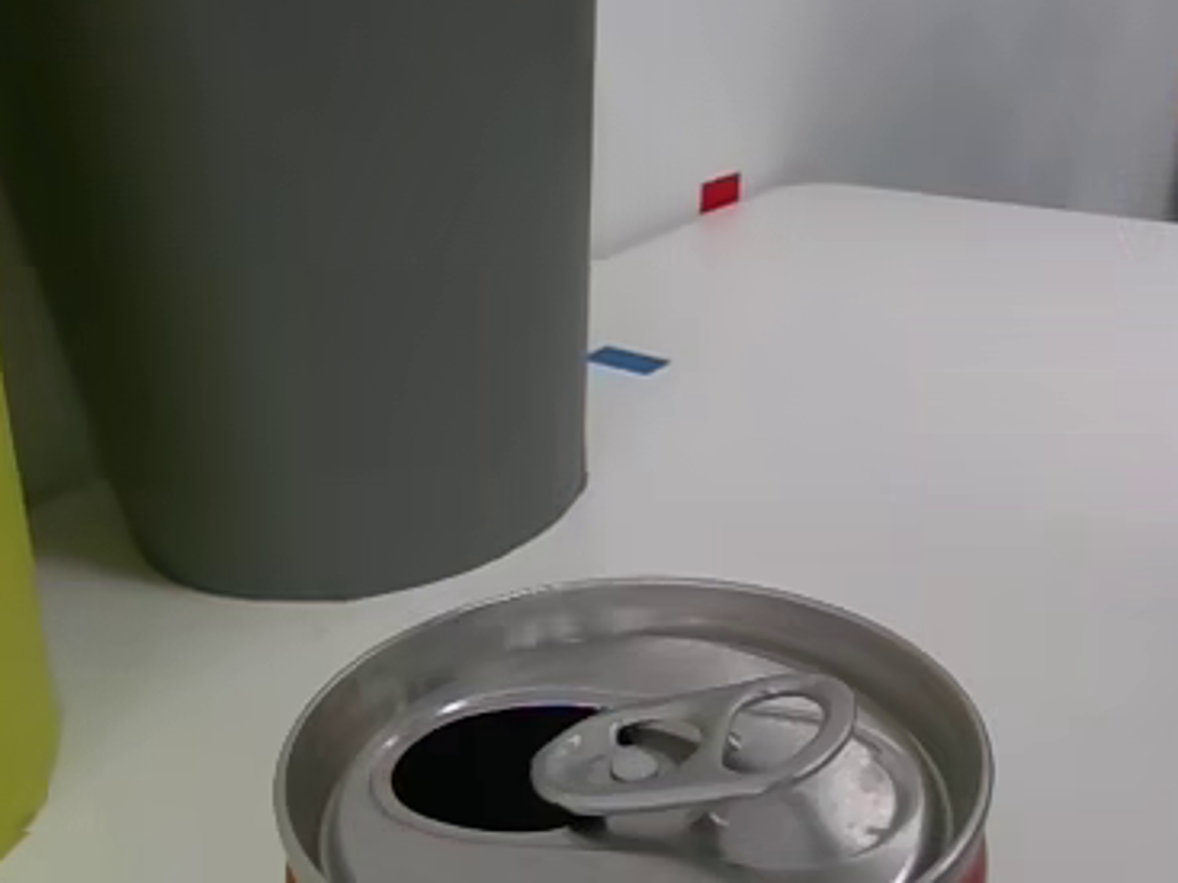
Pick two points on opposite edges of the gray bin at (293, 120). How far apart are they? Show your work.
True size ≈ 16.2 cm
Edges: (1, 158), (589, 158)
Size in pixels = 589 - 1 = 588 px
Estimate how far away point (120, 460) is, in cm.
38.3
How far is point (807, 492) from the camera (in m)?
0.436
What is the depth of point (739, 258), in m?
0.685
